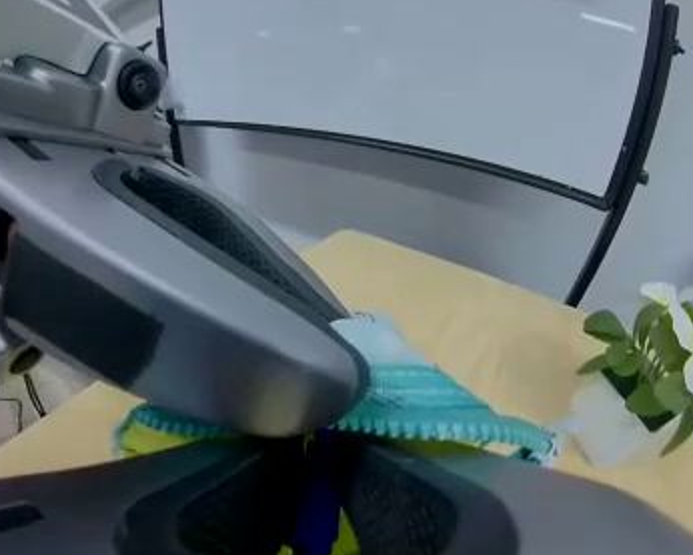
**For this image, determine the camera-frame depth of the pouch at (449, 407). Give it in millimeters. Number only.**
74

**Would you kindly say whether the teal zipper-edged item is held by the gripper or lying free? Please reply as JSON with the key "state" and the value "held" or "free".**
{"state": "held"}

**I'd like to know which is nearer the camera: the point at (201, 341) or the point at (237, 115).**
point at (201, 341)

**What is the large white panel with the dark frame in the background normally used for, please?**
It is normally used for writing or drawing on with markers.

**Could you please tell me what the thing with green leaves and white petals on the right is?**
A potted plant

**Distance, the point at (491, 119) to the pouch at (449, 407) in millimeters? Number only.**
508

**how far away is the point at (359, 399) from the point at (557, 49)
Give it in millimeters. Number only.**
535

